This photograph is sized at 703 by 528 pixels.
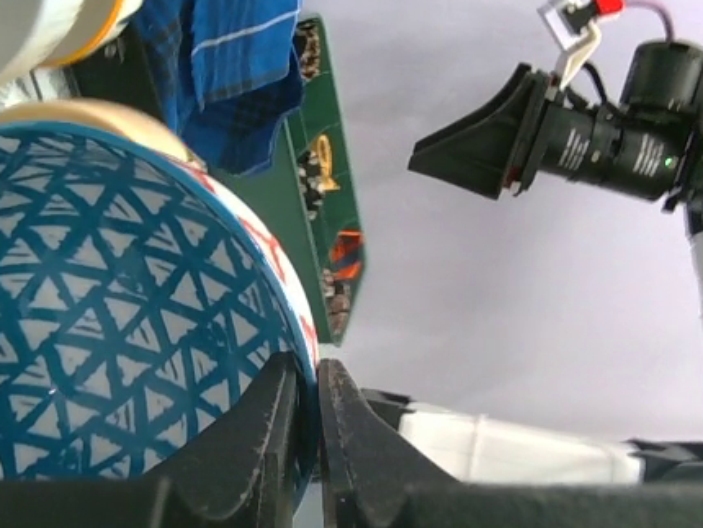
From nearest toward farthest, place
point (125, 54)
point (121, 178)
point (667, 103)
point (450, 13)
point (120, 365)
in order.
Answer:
point (121, 178), point (120, 365), point (125, 54), point (667, 103), point (450, 13)

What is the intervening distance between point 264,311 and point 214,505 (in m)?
0.096

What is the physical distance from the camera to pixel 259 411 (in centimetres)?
10.4

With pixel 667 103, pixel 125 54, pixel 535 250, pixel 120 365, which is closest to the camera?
pixel 120 365

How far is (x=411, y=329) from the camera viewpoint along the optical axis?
2.839 feet

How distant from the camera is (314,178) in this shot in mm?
664

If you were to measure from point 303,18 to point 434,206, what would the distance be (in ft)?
0.869

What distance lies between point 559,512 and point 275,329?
13.0 centimetres

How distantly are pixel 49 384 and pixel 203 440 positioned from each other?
0.106 metres

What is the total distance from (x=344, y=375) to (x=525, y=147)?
1.410 feet

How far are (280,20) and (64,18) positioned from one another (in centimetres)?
24.2

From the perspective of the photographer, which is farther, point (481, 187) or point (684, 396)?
point (684, 396)

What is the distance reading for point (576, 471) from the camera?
525 mm

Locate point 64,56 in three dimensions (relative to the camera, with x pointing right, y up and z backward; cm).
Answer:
(-12.1, 8.8, -26.6)

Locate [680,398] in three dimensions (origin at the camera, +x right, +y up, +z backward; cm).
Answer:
(42.8, -17.5, -84.9)

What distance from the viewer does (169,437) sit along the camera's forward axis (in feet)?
0.578

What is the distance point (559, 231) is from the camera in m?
0.784

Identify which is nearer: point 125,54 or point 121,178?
point 121,178

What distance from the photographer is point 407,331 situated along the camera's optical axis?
2.844 ft

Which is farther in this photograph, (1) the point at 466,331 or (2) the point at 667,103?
(1) the point at 466,331

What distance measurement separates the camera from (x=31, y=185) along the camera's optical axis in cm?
15.2

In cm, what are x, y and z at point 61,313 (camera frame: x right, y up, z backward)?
(-8.1, -1.4, -17.4)

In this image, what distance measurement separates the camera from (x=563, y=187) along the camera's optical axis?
2.504 feet
